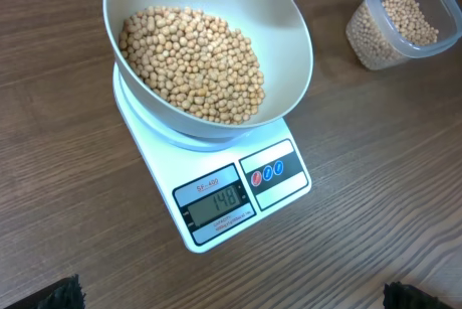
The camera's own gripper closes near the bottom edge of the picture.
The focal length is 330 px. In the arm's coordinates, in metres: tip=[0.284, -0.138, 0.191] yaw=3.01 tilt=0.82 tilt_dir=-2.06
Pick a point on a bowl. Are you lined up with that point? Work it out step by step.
Bowl: at (293, 60)
Spot straight below the gripper: (157, 286)
Offset right in the picture ≈ 0.094 m
Offset up in the picture ≈ 0.193 m
Picture right, in the arm's axes = (cos(yaw), sin(yaw)) = (cos(3.01), sin(3.01)) = (-0.991, 0.131)
Picture up, in the arm's axes = (-sin(yaw), cos(yaw)) = (-0.131, -0.991)
Move = offset right · picture right + offset up · picture up = 0.094 · (-0.991, 0.131) + 0.193 · (-0.131, -0.991) = (-0.118, -0.179) m
Target = tip + move = (0.284, -0.138) + (-0.118, -0.179) = (0.166, -0.317) m
Length of the move = √((-0.118)² + (-0.179)²) = 0.214 m
Lined up (within 0.02 m)? 0.214 ≥ 0.02, so no
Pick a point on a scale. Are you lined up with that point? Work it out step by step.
Scale: at (232, 201)
Spot straight below the gripper: (157, 286)
Offset right in the picture ≈ 0.061 m
Offset up in the picture ≈ 0.077 m
Picture right, in the arm's axes = (cos(yaw), sin(yaw)) = (cos(3.01), sin(3.01)) = (-0.991, 0.131)
Picture up, in the arm's axes = (-sin(yaw), cos(yaw)) = (-0.131, -0.991)
Move = offset right · picture right + offset up · picture up = 0.061 · (-0.991, 0.131) + 0.077 · (-0.131, -0.991) = (-0.071, -0.068) m
Target = tip + move = (0.284, -0.138) + (-0.071, -0.068) = (0.213, -0.206) m
Length of the move = √((-0.071)² + (-0.068)²) = 0.098 m
Lined up (within 0.02 m)? 0.098 ≥ 0.02, so no
